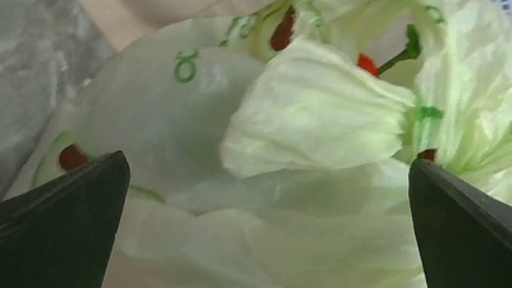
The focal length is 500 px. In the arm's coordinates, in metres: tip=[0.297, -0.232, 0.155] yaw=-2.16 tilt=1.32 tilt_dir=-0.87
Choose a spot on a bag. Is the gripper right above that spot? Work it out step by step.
Bag: pixel (266, 279)
Where the gripper would land: (163, 186)
Gap right in the picture ≈ 0.012 m
Gap up in the picture ≈ -0.033 m
Picture right, in the arm's axes = (cos(yaw), sin(yaw)) = (cos(-2.16), sin(-2.16)) = (-0.556, -0.831)
Picture up, in the arm's axes = (-sin(yaw), cos(yaw)) = (0.831, -0.556)
Move = gap right · picture right + gap up · picture up = 0.012 · (-0.556, -0.831) + (-0.033) · (0.831, -0.556) = (-0.034, 0.008) m
Target = tip + move = (0.297, -0.232) + (-0.034, 0.008) = (0.263, -0.224) m
Distance to move = √((-0.034)² + 0.008²) = 0.035 m
Lined up (within 0.02 m)? 0.035 ≥ 0.02, so no
